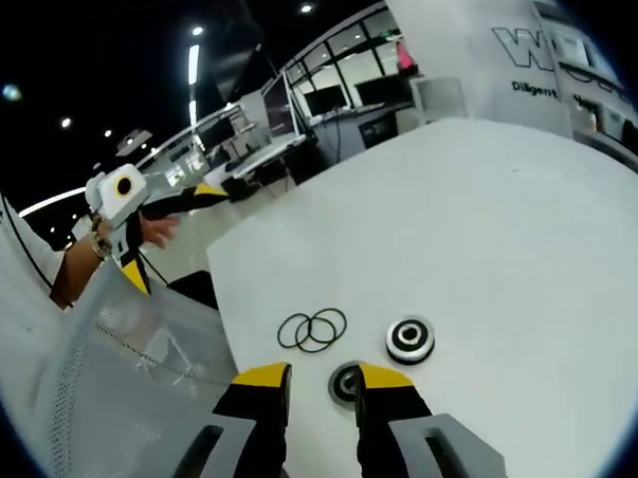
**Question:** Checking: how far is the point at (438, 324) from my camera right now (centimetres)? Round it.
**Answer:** 18 centimetres.

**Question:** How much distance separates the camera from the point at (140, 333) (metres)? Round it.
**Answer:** 0.19 metres.

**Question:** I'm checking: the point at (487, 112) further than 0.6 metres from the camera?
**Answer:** Yep.

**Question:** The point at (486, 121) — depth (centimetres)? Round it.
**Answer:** 69 centimetres.

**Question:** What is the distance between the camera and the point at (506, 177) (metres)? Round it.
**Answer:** 0.32 metres.

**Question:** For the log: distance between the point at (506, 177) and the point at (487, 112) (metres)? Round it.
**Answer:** 1.70 metres.

